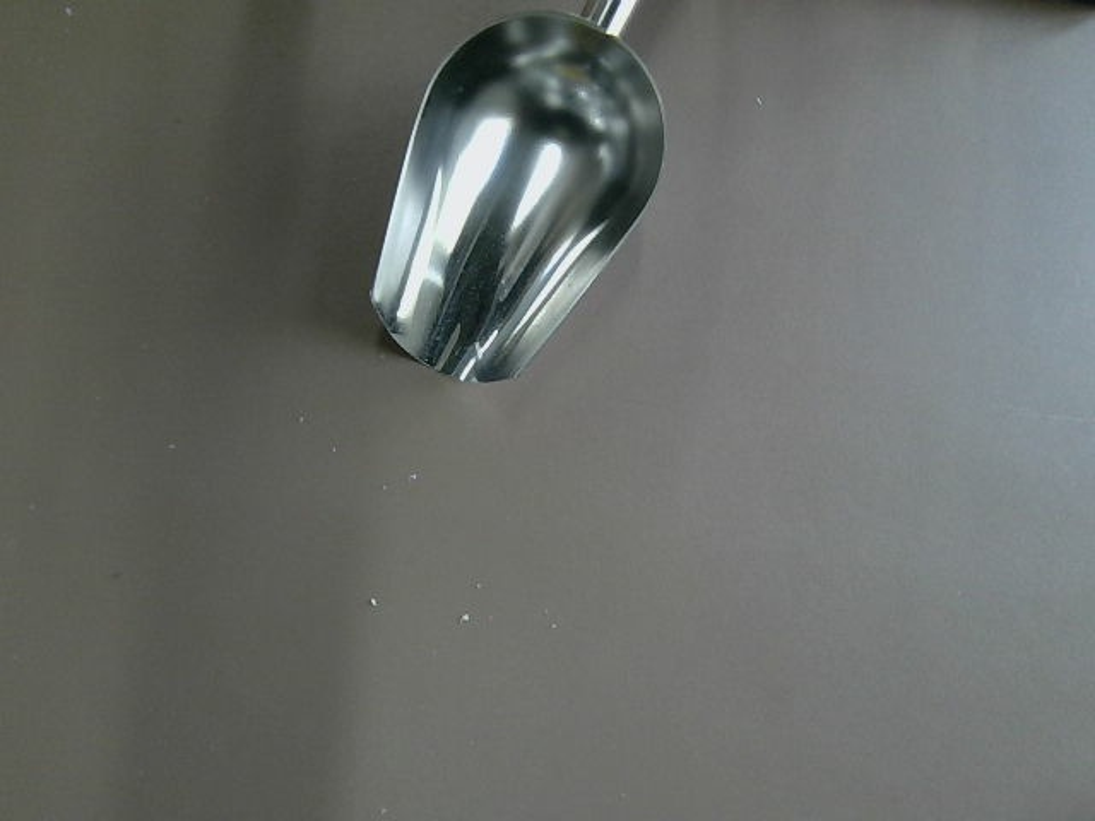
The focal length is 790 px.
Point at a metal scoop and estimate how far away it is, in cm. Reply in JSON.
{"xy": [534, 154], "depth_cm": 32.4}
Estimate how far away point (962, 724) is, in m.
0.36
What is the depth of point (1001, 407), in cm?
36.8
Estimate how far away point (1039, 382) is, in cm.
37.0
